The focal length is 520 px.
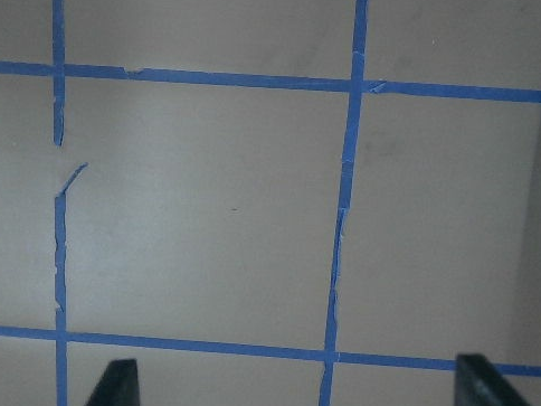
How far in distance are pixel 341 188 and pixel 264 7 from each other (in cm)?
16.2

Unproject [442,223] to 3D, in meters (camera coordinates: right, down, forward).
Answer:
(0.146, 0.017, 0.446)

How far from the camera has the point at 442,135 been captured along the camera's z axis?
0.43 m

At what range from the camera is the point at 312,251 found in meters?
0.46

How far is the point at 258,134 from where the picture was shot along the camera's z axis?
1.416 ft

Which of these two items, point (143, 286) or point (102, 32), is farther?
point (143, 286)

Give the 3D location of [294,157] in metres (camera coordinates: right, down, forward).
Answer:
(0.020, -0.039, 0.436)

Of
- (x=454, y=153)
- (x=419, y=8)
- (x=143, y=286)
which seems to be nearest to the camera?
(x=419, y=8)

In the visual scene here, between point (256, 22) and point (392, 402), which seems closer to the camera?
point (256, 22)

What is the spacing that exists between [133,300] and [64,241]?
0.267 feet

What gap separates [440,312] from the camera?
46.6 cm

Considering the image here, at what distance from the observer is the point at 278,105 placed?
0.43 m

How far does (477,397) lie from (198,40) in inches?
13.86

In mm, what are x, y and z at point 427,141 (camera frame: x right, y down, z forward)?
(130, -51, 430)

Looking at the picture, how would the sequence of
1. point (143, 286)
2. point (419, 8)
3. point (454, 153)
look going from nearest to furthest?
1. point (419, 8)
2. point (454, 153)
3. point (143, 286)

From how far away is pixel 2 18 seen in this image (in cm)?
41.3

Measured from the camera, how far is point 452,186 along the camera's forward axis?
0.44 m

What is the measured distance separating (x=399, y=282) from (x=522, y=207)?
4.76 inches

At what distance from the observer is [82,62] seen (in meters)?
0.42

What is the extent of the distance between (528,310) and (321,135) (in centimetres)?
23.9

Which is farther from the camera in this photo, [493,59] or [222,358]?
[222,358]

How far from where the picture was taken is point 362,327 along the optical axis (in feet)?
1.55

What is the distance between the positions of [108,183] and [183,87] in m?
0.11
